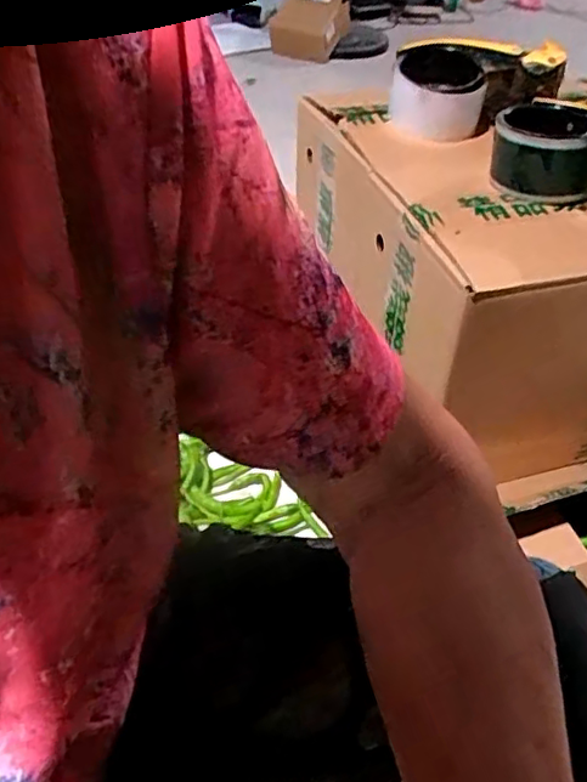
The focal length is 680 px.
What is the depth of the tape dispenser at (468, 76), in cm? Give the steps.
Edge pixels: (391, 88), (560, 88)
True size ≈ 16.9 cm
Apparent size = 560 - 391 = 169 px
Depth = focal length × true size / apparent size = 680 × 16.9 / 169 = 68.0 cm
